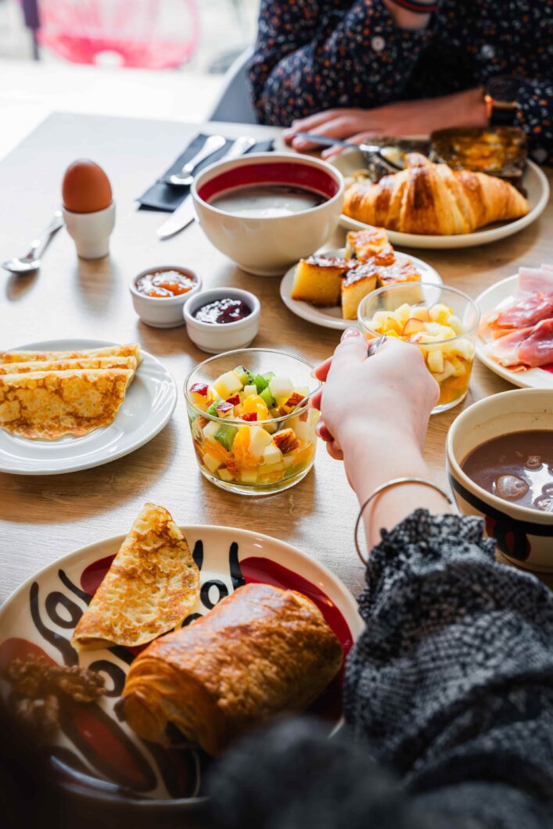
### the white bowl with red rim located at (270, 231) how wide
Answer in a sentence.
The width of the white bowl with red rim located at (270, 231) is 127 millimeters.

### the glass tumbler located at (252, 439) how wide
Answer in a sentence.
The width of the glass tumbler located at (252, 439) is 87 millimeters.

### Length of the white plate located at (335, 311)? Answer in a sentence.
At its longest, the white plate located at (335, 311) measures roughly 129 millimeters.

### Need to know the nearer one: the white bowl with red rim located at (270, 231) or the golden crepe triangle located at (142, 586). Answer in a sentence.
Between the white bowl with red rim located at (270, 231) and the golden crepe triangle located at (142, 586), the one that comes first in depth is the golden crepe triangle.

